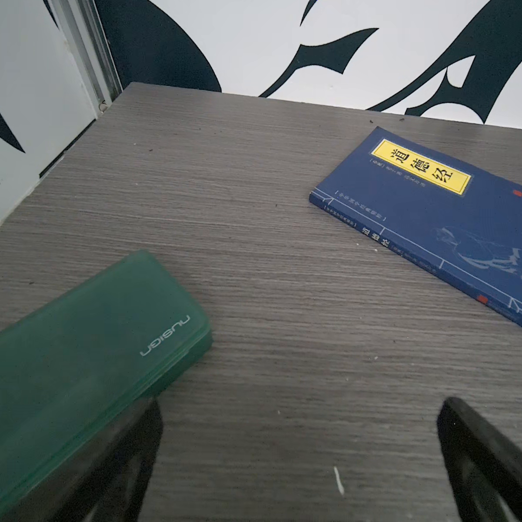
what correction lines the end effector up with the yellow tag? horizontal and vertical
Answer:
Roughly 12.2 cm right and 2.9 cm up.
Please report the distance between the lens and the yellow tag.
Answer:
Close to 28.5 cm.
